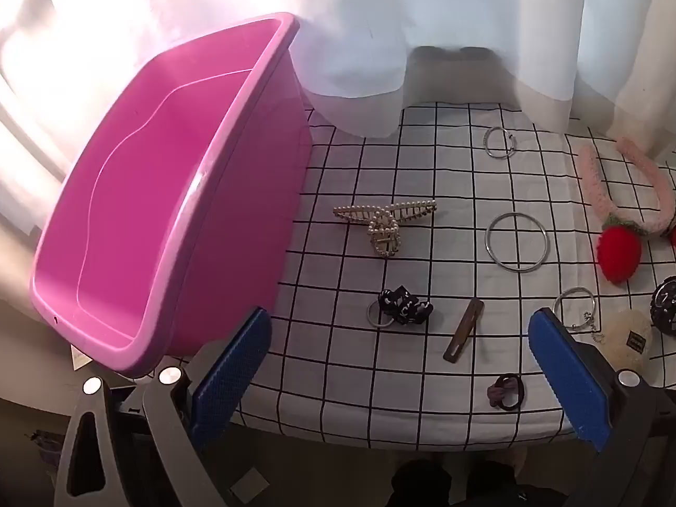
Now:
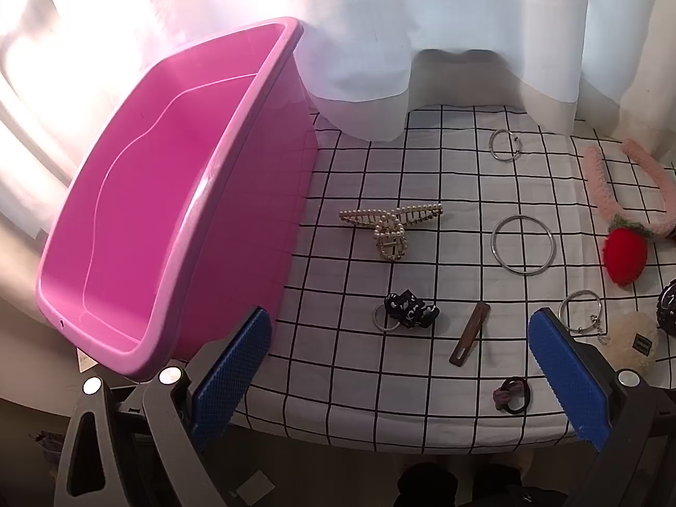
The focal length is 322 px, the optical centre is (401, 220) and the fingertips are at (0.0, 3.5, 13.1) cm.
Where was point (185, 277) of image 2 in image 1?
[179, 273]
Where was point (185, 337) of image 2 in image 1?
[180, 334]
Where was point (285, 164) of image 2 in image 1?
[279, 160]
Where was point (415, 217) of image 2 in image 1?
[410, 213]
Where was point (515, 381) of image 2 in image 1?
[509, 378]
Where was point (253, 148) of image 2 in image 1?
[248, 143]
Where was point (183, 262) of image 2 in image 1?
[177, 258]
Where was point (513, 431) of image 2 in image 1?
[507, 428]
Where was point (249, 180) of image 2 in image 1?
[242, 175]
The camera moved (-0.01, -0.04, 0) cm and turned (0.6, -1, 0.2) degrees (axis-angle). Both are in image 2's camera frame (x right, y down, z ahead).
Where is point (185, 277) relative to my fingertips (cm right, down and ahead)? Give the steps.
Same point in image 1: (179, 273)
Lens distortion: too large to triangulate
Estimated depth ≈ 14.9 cm
Right of the camera ≈ -12.1 cm
Down from the camera ≈ 3.2 cm
From the fingertips = (right, down, depth) - fingertips = (-12.1, 3.2, 14.9) - (0.0, 3.5, 13.1) = (-12.1, -0.3, 1.8) cm
Would the fingertips close on that exact spot? no
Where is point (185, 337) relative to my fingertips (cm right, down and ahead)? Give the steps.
Same point in image 1: (180, 334)
Lens distortion: too large to triangulate
Estimated depth ≈ 16.3 cm
Right of the camera ≈ -13.9 cm
Down from the camera ≈ 7.6 cm
From the fingertips = (right, down, depth) - fingertips = (-13.9, 7.6, 16.3) - (0.0, 3.5, 13.1) = (-13.9, 4.1, 3.2) cm
Would the fingertips close on that exact spot? no
